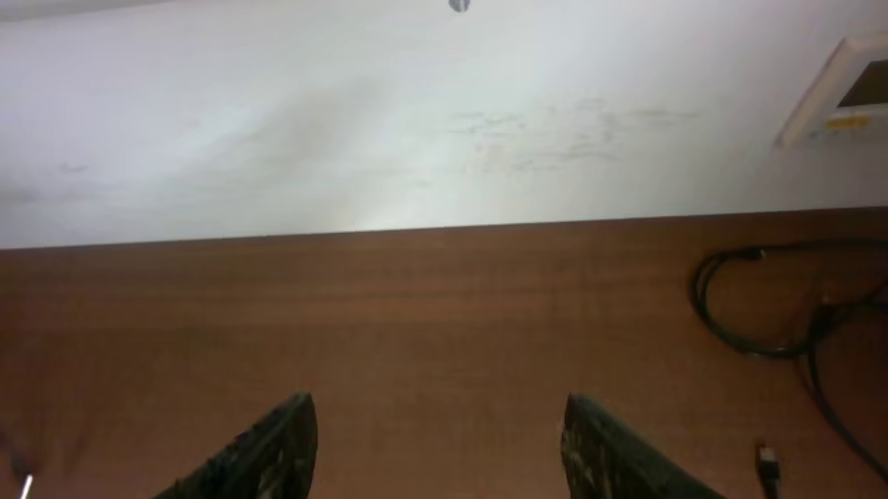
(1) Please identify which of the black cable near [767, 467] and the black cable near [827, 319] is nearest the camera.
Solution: the black cable near [767, 467]
